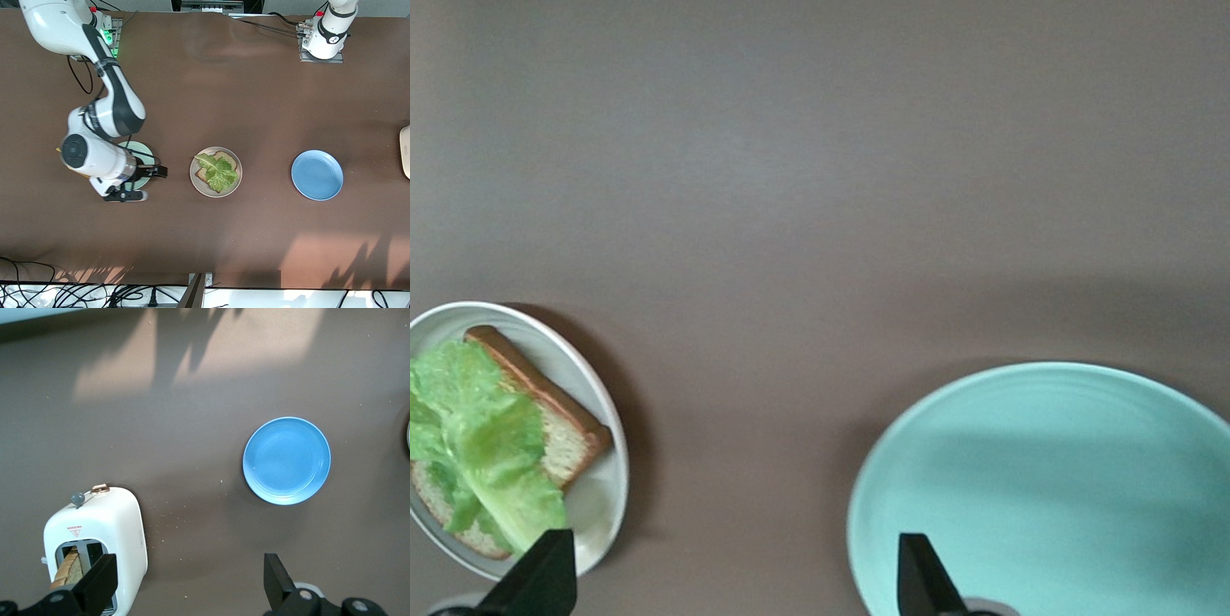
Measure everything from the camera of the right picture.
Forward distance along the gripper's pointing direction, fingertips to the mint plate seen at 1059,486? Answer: 0.11m.
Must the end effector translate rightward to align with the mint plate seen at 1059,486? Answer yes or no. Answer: yes
